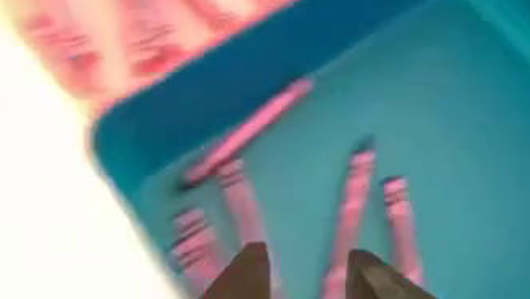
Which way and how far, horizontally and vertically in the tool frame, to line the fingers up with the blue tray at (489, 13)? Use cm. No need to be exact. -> Right 12 cm; up 4 cm.
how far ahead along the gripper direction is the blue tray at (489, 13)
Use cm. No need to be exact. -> Approximately 22 cm.
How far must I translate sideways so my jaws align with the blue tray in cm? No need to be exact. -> Right 12 cm.
